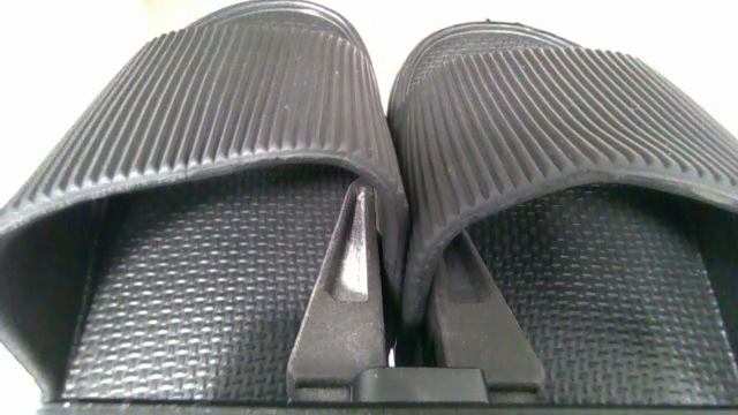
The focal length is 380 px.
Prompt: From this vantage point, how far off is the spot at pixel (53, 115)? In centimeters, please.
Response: 27.1 centimeters.

